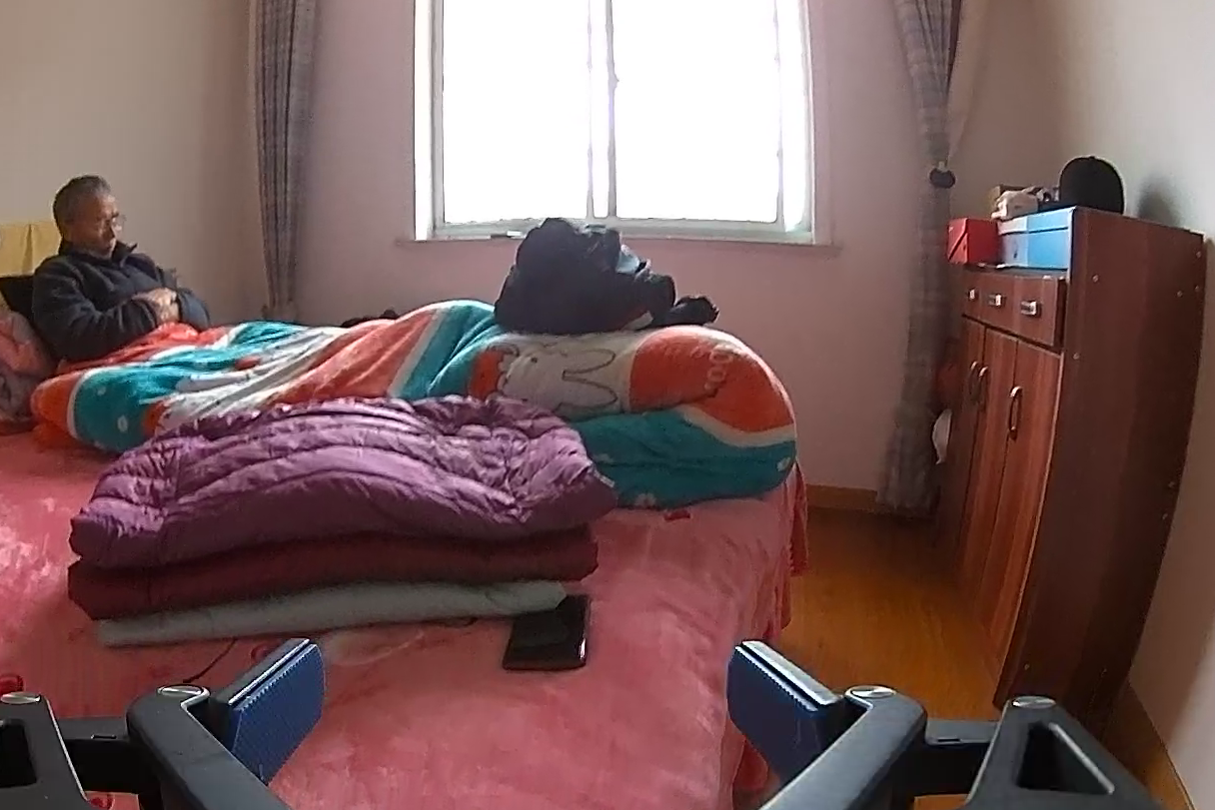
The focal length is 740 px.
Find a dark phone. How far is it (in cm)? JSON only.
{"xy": [546, 640], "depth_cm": 57.7}
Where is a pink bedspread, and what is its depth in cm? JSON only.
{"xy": [446, 753], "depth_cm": 45.4}
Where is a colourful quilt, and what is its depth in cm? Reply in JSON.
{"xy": [678, 414], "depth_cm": 84.1}
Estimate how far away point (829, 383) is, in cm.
206.3
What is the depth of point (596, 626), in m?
0.60
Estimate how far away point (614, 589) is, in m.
0.66
